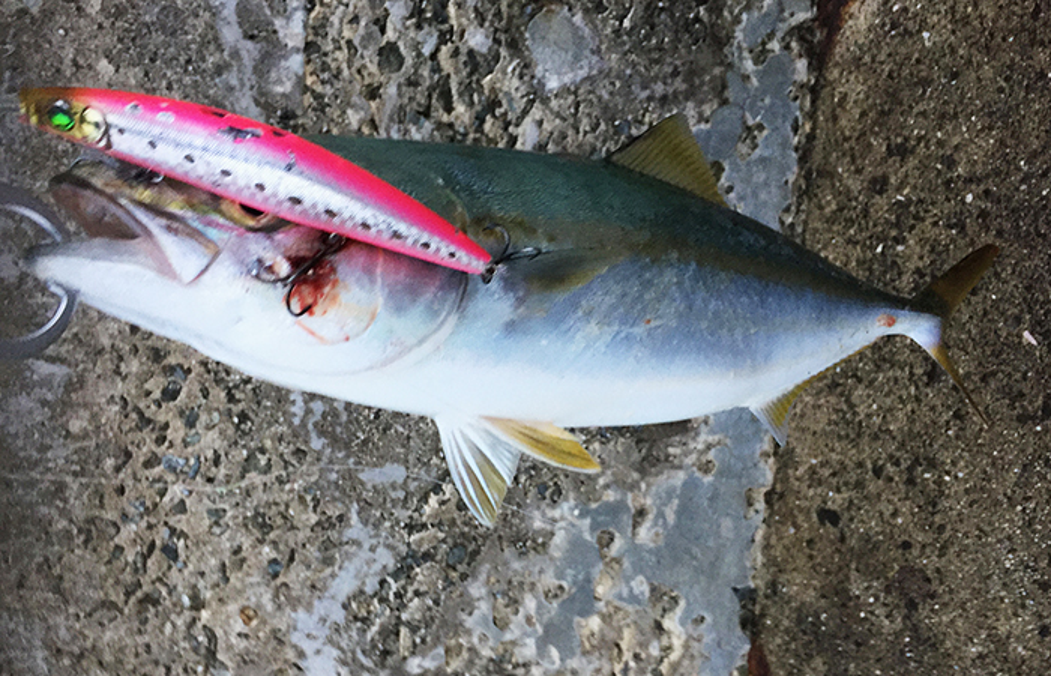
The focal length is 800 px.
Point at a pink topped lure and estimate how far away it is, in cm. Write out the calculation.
Pixel: (254, 169)
Edge pixels: (24, 92), (488, 254)
Size in pixels = sqrt((488 - 24)^2 + (254 - 92)^2) = 491 px
Actual size: about 16.4 cm
Depth = focal length * actual size / size in pixels = 800 * 16.4 / 491 = 26.7 cm
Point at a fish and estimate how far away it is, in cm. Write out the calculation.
Pixel: (517, 334)
Edge pixels: (29, 266), (945, 319)
Size in pixels = sqrt((945 - 29)^2 + (319 - 266)^2) = 918 px
Actual size: about 39.7 cm
Depth = focal length * actual size / size in pixels = 800 * 39.7 / 918 = 34.6 cm
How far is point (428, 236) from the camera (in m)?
0.289
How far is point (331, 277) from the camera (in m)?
0.298
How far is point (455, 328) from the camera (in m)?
0.328
